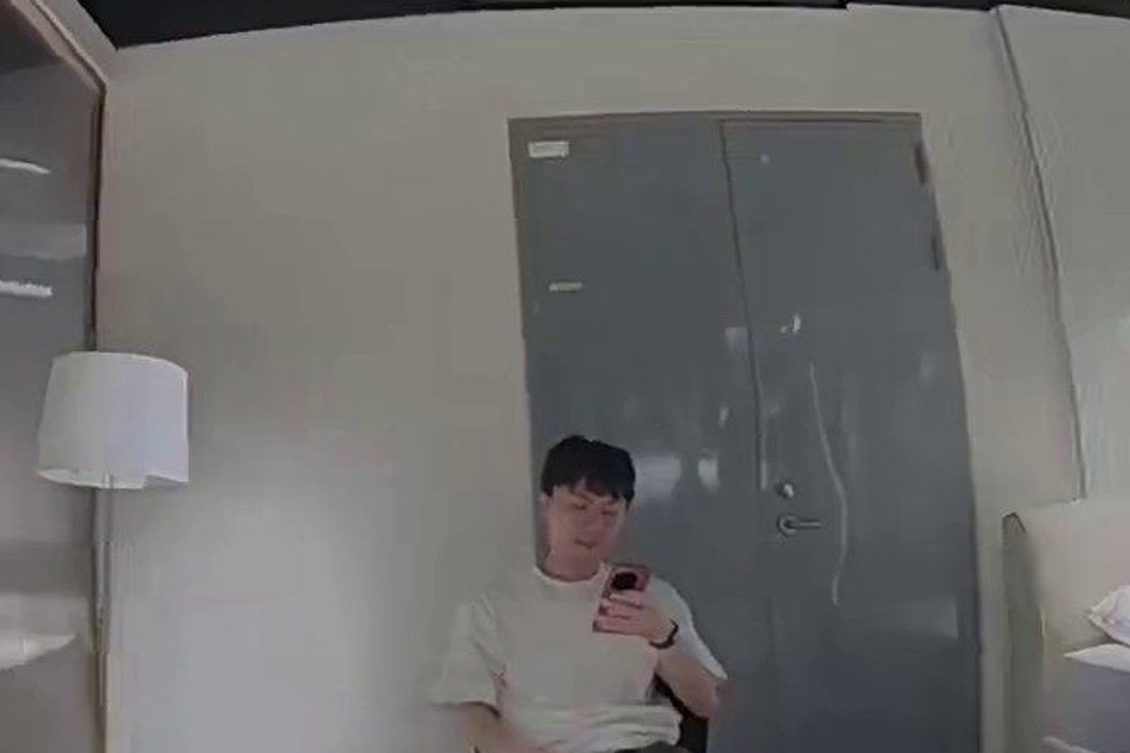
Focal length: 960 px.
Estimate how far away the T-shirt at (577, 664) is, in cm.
195.2
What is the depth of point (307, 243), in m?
3.045
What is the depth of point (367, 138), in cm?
308.1
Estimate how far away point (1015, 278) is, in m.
2.894
